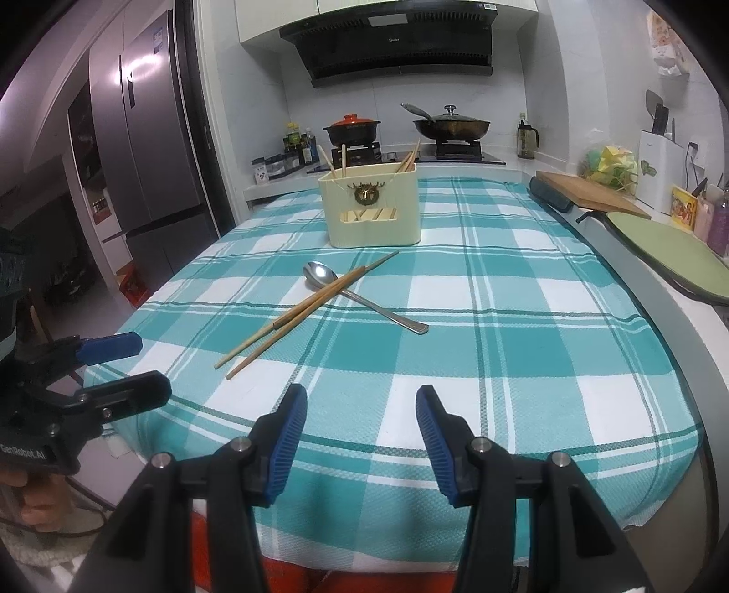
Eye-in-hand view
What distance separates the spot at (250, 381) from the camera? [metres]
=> 0.257 metres.
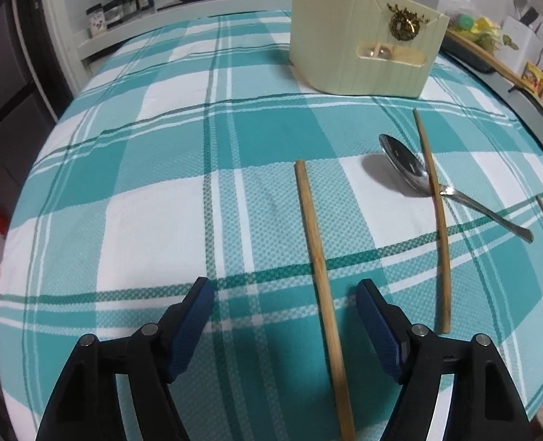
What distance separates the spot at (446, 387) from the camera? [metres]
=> 0.081 metres.
